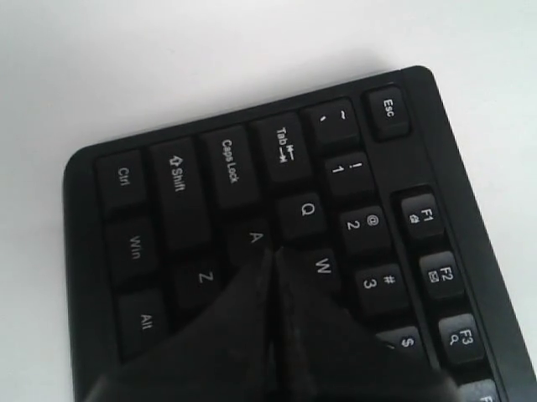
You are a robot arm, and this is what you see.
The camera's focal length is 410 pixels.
alignment offset from the tool axis to the keyboard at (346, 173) - 3 cm right and 3 cm up
tool tip to the keyboard along axis - 3 cm
